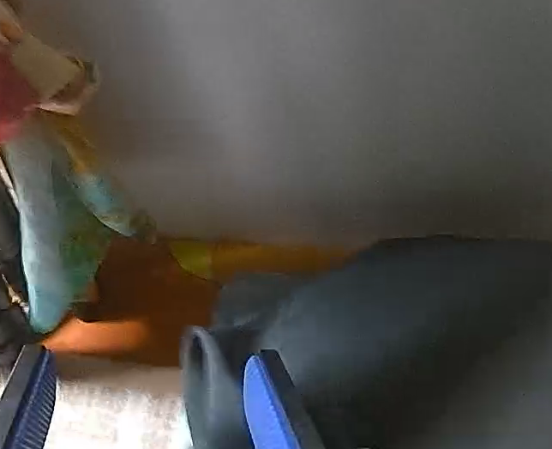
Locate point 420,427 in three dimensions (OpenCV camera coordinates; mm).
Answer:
(51, 66, 163)

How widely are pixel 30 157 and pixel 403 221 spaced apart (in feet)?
0.664

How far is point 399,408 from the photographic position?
0.166m

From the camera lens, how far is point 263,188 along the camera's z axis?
0.290 m

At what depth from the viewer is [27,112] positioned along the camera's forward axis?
0.154 meters

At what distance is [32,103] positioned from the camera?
6.07 inches

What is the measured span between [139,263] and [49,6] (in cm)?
15.3

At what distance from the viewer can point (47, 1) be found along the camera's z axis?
0.205 metres

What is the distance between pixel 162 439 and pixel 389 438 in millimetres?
132

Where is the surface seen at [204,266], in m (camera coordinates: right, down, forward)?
(-0.041, 0.024, 0.301)

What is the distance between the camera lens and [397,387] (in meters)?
0.169

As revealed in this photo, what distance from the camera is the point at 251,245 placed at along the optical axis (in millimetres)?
311

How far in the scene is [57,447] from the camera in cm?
23.6

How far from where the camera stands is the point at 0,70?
14.2 cm

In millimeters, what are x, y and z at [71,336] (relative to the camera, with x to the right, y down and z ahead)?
(-110, 63, 270)

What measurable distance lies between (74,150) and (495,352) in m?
0.184
